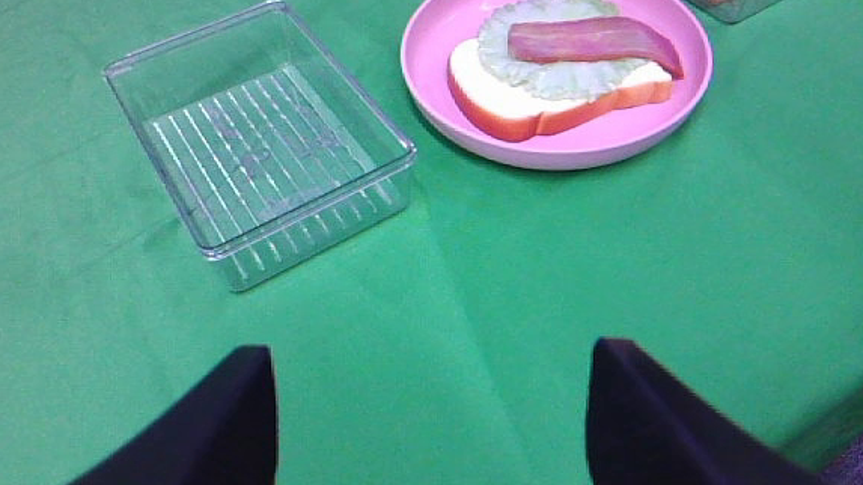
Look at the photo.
Left or right: where is the bacon at (603,36) relative to the jaws? Reply in plain English.

From the hand's current position, the bacon at (603,36) is to the right.

How big is the gap between the gripper tips and the bread at (502,110)? Reply in plain English.

From the end effector fingertips to the bread at (502,110) it is 38.0 centimeters.

What's the forward offset of the bacon at (603,36) from the fingertips along the tool axis? Reply in plain English.

In the pointing direction, the distance still to close between the jaws and the bacon at (603,36) is 42.1 centimeters.

